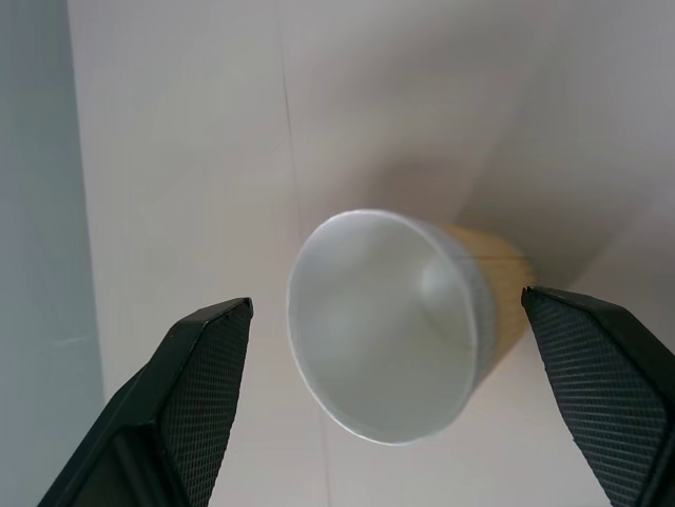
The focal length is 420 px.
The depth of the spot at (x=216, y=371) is 7.9 cm.
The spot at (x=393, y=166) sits 21.2 cm from the camera.
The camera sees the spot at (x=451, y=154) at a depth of 19.1 cm.
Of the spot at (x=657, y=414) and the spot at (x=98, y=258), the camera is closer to the spot at (x=657, y=414).
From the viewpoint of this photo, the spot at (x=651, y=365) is 6.5 cm away.
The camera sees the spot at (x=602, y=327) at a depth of 7.3 cm.
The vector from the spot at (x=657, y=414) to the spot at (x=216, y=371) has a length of 7.3 cm.
